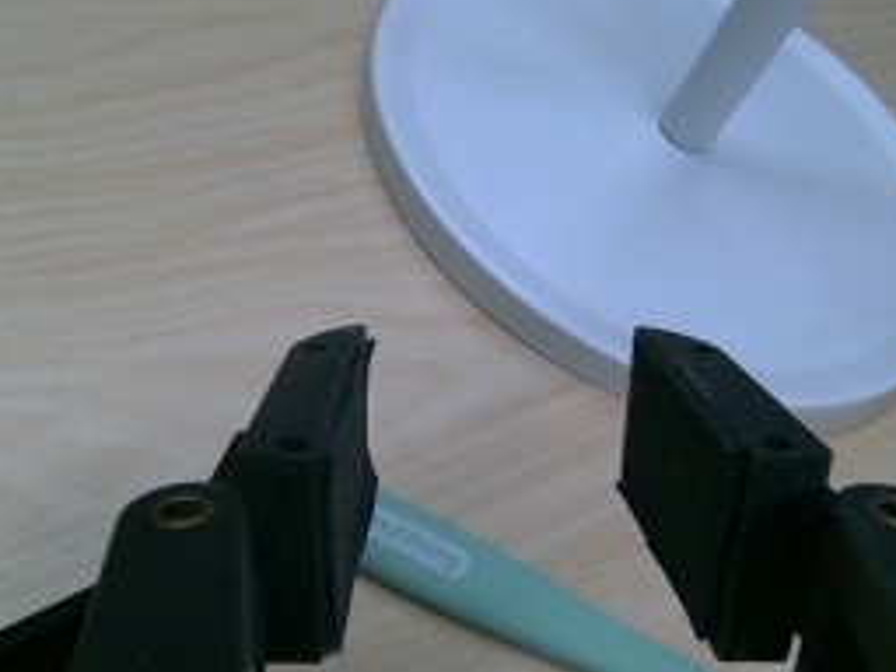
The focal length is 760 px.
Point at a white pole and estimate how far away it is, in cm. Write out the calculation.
Location: (712, 110)
Edges: (716, 32), (764, 66)
Span in pixels = √((764 - 716)² + (66 - 32)²) = 59 px
Real span ≈ 1.7 cm
Depth = focal length · real span / span in pixels = 760 · 1.7 / 59 = 21.9 cm
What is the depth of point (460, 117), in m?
0.222
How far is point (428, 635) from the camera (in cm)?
15.4
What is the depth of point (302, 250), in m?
0.195
